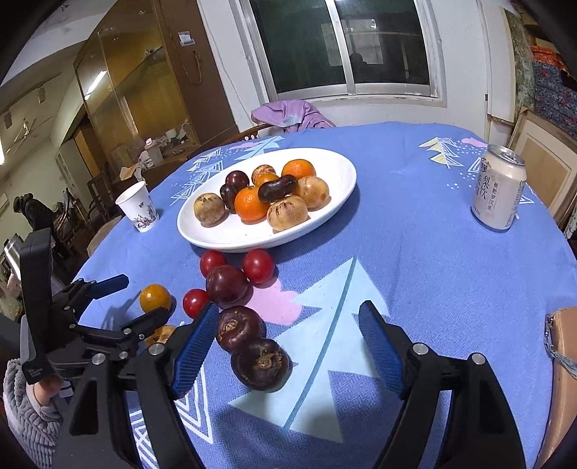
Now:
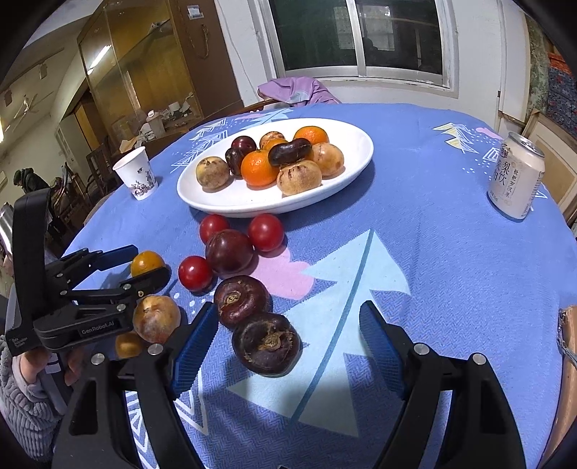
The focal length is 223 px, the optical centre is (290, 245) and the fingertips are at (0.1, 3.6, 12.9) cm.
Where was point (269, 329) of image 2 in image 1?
[261, 352]
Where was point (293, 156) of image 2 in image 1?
[279, 193]
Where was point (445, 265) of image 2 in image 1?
[424, 286]
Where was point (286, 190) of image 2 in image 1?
[275, 226]
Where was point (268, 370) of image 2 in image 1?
[261, 386]
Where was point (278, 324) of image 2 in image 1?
[268, 347]
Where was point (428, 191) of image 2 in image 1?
[412, 213]
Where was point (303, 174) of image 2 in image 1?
[290, 211]
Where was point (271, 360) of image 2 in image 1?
[264, 377]
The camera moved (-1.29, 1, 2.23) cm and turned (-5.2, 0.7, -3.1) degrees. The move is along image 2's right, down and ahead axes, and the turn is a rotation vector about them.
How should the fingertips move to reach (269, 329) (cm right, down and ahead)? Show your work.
Match in image 1: (261, 352)
Lens distortion: too large to triangulate
Depth by eye ≈ 12.2 cm
Right of the camera ≈ -1.2 cm
Down from the camera ≈ 4.8 cm
From the fingertips = (right, down, depth) − fingertips = (-1.2, 4.8, 12.2) − (0.1, 3.6, 12.9) = (-1.3, 1.2, -0.7) cm
Between the fingers? yes
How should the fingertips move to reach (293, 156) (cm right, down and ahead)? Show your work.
Match in image 1: (279, 193)
Lens distortion: too large to triangulate
Depth by eye ≈ 20.9 cm
Right of the camera ≈ 0.3 cm
Down from the camera ≈ -8.9 cm
From the fingertips = (right, down, depth) − fingertips = (0.3, -8.9, 20.9) − (0.1, 3.6, 12.9) = (0.2, -12.5, 8.0) cm
Between the fingers? no
